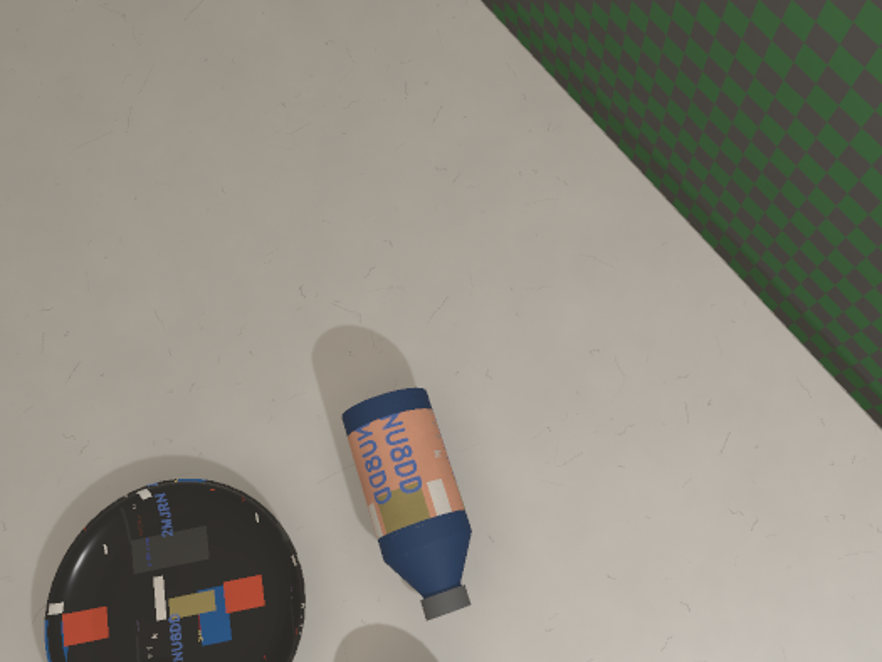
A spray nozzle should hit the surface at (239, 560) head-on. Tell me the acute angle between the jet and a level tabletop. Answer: About 90°.
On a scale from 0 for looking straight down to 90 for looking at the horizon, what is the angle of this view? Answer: About 17°.
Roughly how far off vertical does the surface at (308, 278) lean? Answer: About 90°.
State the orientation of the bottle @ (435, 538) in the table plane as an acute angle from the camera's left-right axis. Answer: About 72°.
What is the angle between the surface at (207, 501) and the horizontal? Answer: About 24°.
